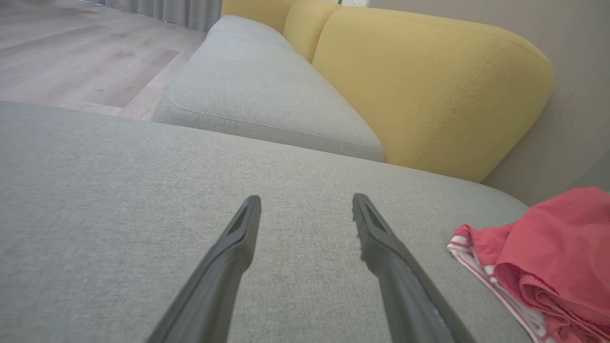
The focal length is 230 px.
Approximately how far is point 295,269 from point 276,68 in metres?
0.740

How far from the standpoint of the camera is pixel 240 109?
487 millimetres

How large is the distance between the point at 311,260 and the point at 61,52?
6.261 ft

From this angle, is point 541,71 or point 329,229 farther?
point 541,71

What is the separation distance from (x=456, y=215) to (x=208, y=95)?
1.640 ft

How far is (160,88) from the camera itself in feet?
4.024

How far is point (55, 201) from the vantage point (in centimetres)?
16.5

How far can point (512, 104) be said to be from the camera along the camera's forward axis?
0.523m

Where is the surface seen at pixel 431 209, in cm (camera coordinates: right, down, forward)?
(17.5, 3.8, 32.1)

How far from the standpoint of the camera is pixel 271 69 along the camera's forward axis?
2.362 feet

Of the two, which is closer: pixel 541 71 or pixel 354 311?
pixel 354 311

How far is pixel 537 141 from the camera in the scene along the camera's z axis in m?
0.602

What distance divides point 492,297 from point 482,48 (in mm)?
520

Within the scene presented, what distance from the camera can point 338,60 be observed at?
108.0 centimetres

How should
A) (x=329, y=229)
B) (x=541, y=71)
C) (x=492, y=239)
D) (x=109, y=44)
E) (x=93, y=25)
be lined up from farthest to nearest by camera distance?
(x=93, y=25) → (x=109, y=44) → (x=541, y=71) → (x=492, y=239) → (x=329, y=229)

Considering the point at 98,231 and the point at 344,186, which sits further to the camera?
the point at 344,186

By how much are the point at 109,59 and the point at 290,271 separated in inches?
72.30

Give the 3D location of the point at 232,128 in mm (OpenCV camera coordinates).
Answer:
(-146, -109, 471)

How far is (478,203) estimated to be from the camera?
40.4 centimetres

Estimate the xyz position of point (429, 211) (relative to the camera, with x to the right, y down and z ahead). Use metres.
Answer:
(0.167, 0.040, 0.311)

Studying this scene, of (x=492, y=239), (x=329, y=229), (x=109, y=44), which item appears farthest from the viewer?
(x=109, y=44)

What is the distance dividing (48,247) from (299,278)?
16.5cm

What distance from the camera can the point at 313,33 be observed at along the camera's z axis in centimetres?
142.7
